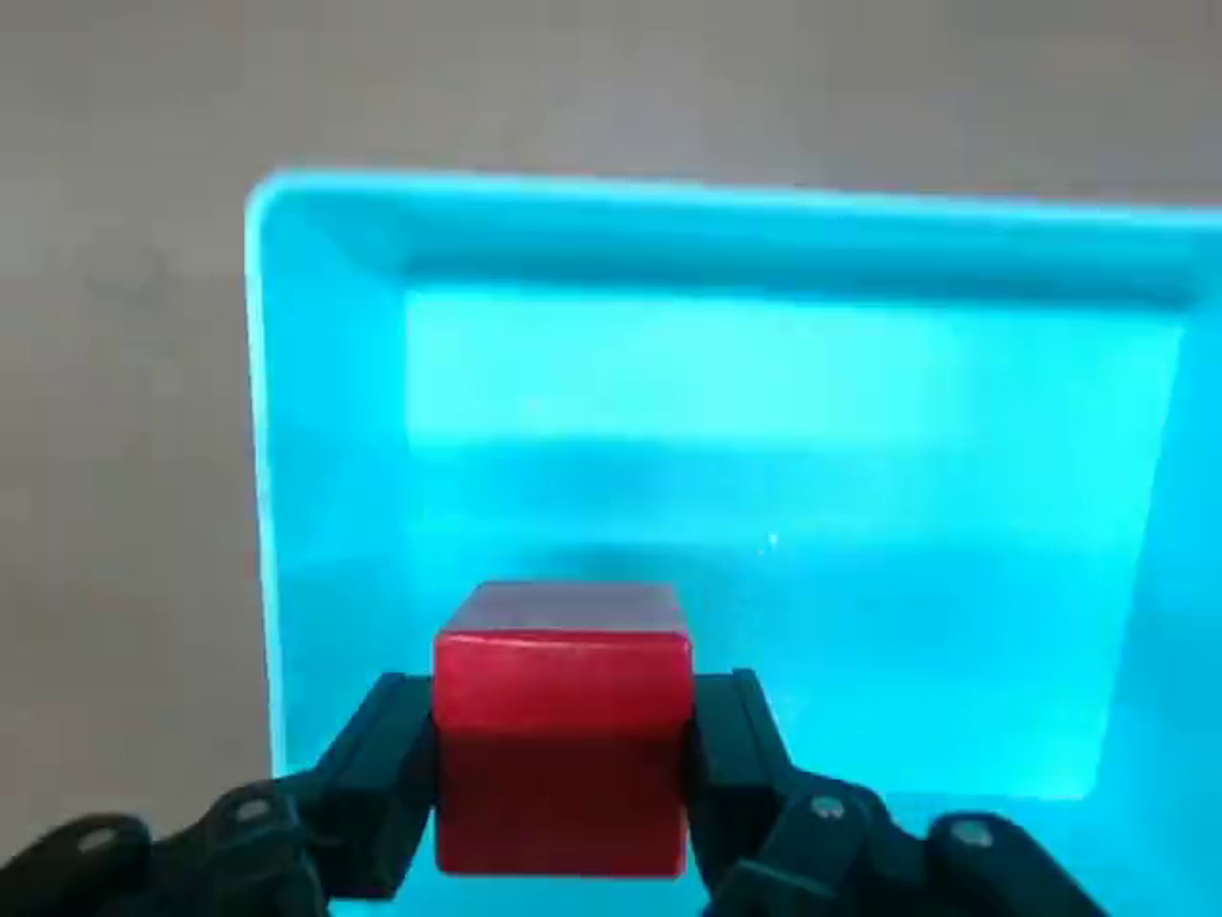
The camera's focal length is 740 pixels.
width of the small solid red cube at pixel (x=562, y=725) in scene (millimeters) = 41
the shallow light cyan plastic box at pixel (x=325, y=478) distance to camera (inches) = 9.1
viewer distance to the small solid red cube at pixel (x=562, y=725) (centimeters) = 12.3
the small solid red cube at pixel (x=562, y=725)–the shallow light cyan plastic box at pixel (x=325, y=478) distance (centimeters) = 14.1
